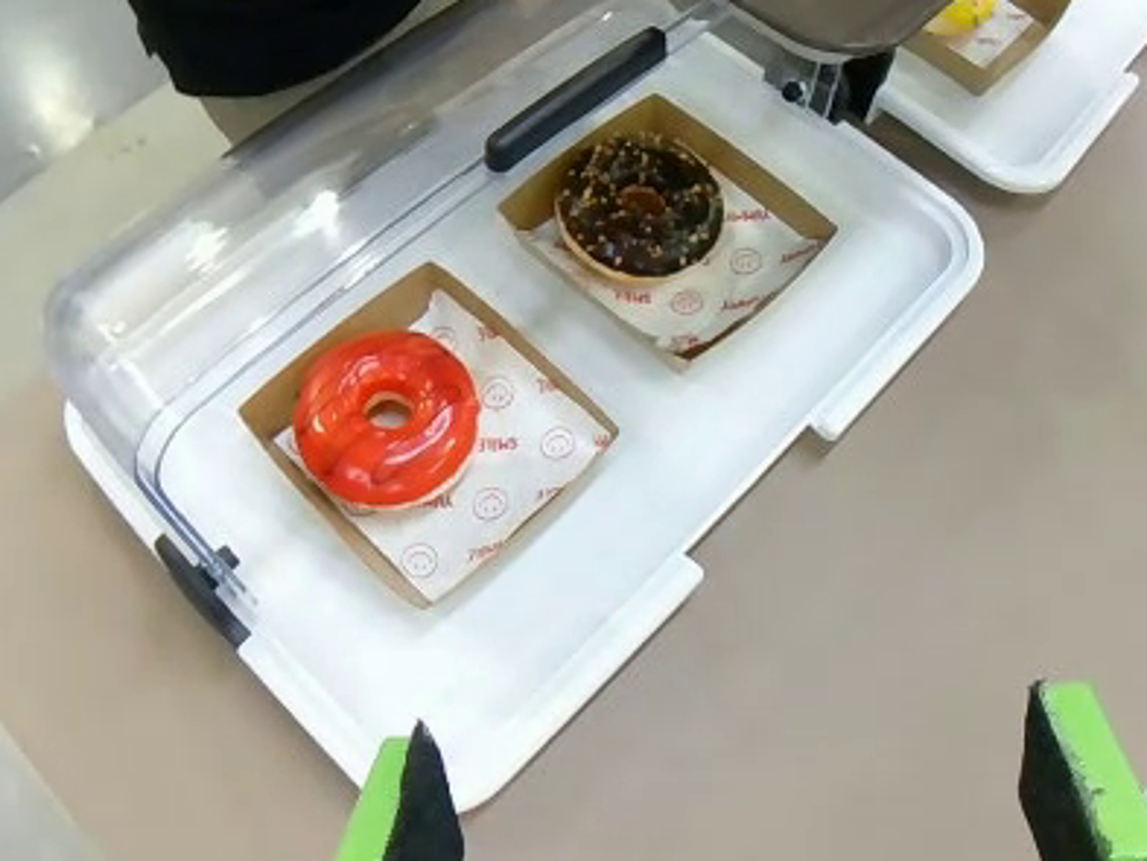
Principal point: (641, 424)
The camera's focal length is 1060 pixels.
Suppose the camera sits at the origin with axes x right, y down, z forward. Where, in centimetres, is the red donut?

[-12.3, -0.1, 50.4]

